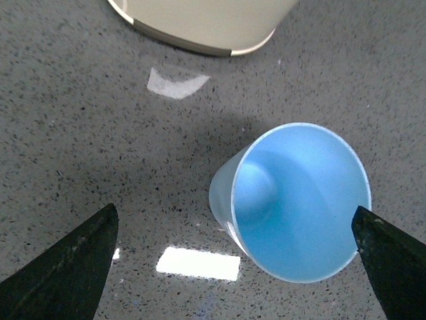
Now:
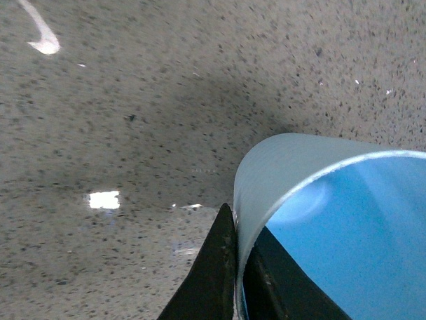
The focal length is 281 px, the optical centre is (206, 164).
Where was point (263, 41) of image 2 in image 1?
[383, 115]
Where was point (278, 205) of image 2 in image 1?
moved
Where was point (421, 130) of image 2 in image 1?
out of view
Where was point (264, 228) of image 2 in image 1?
on the gripper
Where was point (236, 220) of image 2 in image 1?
on the gripper
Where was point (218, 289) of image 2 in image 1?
on the gripper
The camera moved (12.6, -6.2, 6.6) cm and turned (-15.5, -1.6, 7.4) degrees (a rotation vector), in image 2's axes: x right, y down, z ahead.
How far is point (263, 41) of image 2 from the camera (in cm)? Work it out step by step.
Same point in image 1: (383, 115)
Lens distortion: small
With the camera's turn undone = (383, 115) rotated by (15.5, 1.6, -7.4) degrees = (399, 2)
Shift in x = 399 - 263 = 136 px
Pixels from centre = 399 - 206 = 193 px
Depth = (focal length × move right - pixels from centre × move ahead) / shift = (281 × 12.6 - 193 × 6.6) / 136 = (3540.6 - 1273.8) / 136 = 2266.8 / 136 = 16.7 cm
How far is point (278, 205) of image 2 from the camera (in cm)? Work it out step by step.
Same point in image 1: it moved, so can't triangulate
Depth ≈ 7.1 cm
